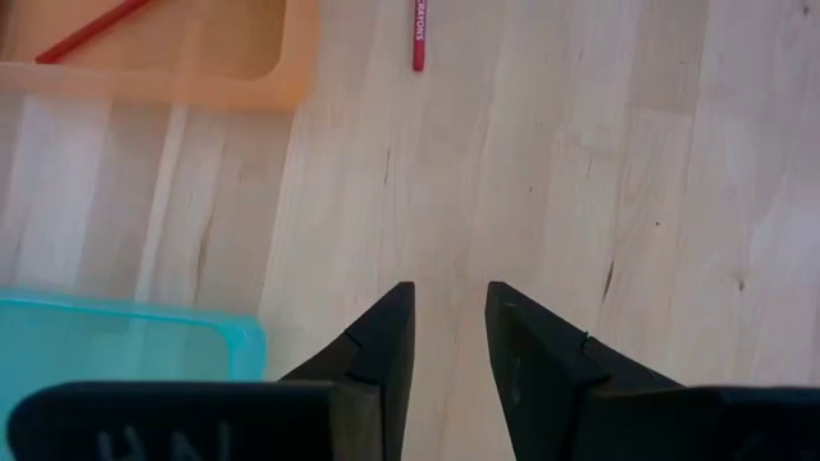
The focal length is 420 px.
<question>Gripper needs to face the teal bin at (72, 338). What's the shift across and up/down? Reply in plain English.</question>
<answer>26.1 centimetres left and 11.9 centimetres down in the gripper's own frame.</answer>
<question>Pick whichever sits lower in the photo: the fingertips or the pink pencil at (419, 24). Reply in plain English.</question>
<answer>The fingertips are lower in the photo.</answer>
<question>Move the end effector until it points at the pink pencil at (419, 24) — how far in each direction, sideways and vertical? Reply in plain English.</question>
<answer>Adjust 0.7 centimetres left and 9.7 centimetres up.</answer>
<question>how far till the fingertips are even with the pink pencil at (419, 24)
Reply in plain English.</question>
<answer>The pink pencil at (419, 24) is 23.9 centimetres ahead.</answer>
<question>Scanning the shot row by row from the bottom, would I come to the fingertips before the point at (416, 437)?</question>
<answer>No.</answer>
